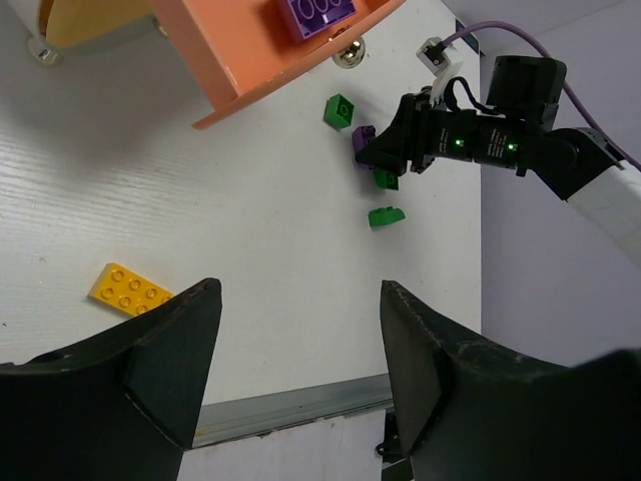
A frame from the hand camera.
Cropping away the lower part of the picture bit by bit, which of the purple lego located at 307,17 or the yellow lego located at 118,288 is the last to remain?
the purple lego
If each object's y is its pixel distance from the top edge of the image, which is farther from zero, the yellow lego located at 118,288 or the purple lego located at 307,17?
the yellow lego
Which horizontal direction in the camera image points from the yellow lego located at 118,288 toward the purple lego located at 307,17: right or left?
right
If you listed the objects in the order a Hebrew reader scans a line, which comes last, the purple lego located at 307,17 or the yellow lego located at 118,288?
the yellow lego
